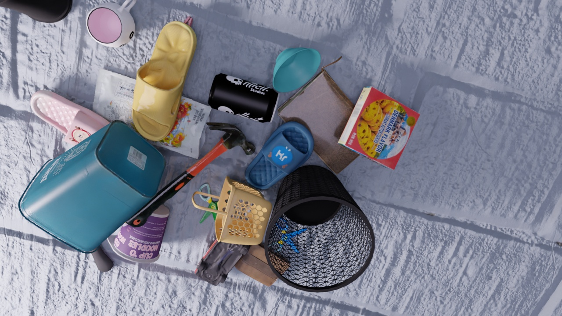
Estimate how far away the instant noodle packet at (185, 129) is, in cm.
92.7
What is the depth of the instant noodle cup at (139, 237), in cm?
99.7
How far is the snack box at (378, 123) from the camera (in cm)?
91.1
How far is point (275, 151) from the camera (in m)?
0.913
